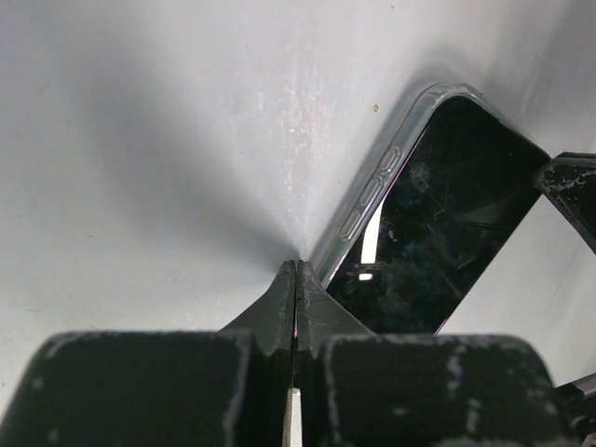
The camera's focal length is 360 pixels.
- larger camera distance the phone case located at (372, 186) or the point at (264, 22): phone case located at (372, 186)
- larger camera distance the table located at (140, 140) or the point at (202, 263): point at (202, 263)
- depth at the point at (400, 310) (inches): 6.6
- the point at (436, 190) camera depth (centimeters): 14.3
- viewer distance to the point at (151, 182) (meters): 0.117
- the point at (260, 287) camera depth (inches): 6.0
